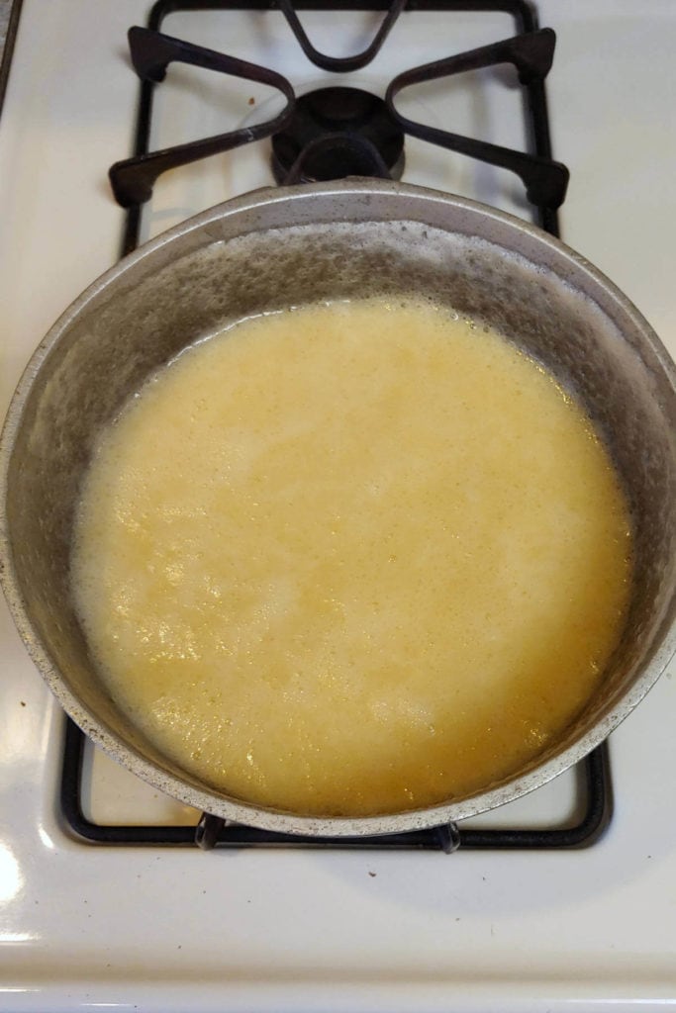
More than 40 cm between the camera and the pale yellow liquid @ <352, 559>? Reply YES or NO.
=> YES
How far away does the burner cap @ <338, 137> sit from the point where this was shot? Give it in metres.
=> Roughly 0.647 m from the viewpoint.
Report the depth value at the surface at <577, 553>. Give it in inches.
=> 24.8 in.
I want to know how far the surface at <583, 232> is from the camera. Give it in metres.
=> Estimated at 0.670 m.
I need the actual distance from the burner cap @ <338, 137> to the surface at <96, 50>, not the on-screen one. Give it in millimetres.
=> About 152 mm.
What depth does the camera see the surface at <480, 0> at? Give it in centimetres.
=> That's 71.0 cm.
